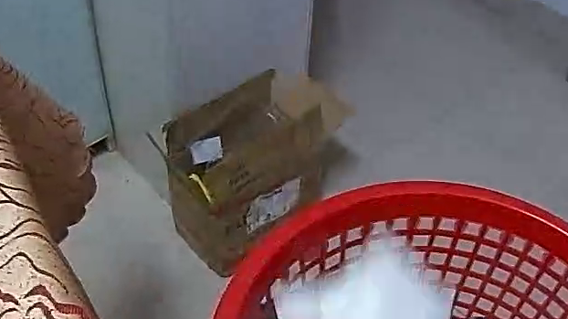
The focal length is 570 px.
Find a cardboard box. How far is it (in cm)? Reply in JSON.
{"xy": [276, 125], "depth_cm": 98.6}
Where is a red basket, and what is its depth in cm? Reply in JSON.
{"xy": [519, 270], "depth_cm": 29.2}
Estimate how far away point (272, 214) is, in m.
1.03
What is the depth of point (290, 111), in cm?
100.9
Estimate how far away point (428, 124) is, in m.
1.41
